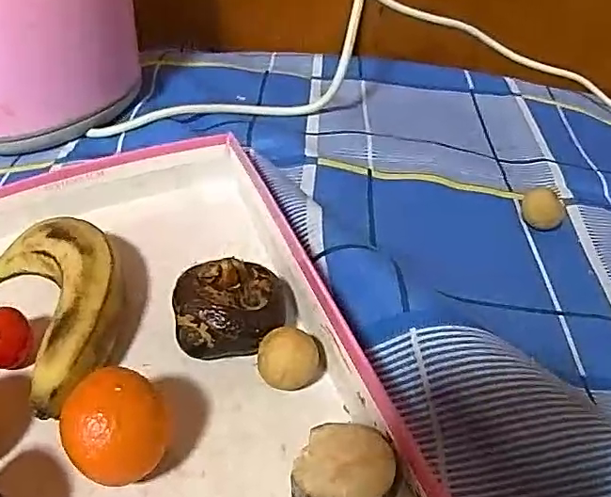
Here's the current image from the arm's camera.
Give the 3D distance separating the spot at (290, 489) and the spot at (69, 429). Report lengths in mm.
Around 75 millimetres.
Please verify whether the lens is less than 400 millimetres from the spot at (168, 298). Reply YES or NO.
YES
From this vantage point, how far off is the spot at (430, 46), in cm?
Estimated at 53.5 centimetres.
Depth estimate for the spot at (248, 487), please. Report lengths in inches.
Depth: 7.3 inches.
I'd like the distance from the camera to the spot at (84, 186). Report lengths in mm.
Around 306 millimetres.
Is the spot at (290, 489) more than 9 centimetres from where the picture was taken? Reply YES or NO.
YES
